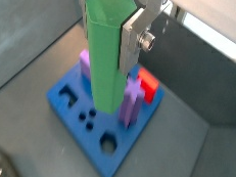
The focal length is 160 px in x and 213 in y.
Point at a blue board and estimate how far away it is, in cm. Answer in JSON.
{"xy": [128, 146], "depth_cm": 37.0}
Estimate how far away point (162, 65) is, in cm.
47.9
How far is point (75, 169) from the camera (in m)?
0.39
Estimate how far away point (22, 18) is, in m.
0.51
